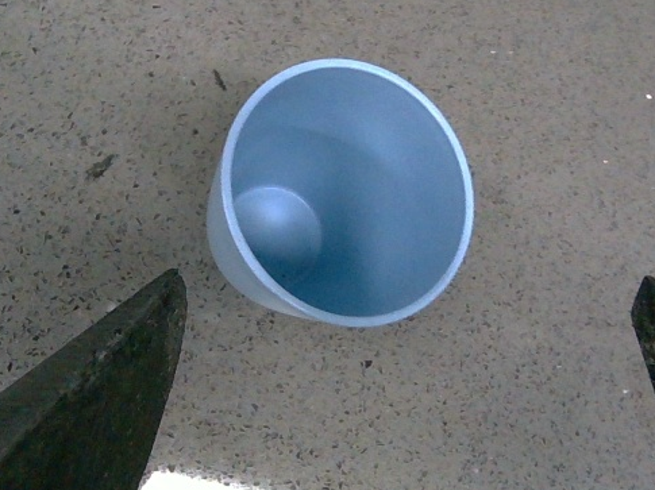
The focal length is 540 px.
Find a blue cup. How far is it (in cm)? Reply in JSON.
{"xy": [341, 203], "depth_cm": 23.9}
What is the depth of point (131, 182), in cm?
23.1
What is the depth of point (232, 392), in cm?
22.7
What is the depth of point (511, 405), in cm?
27.8
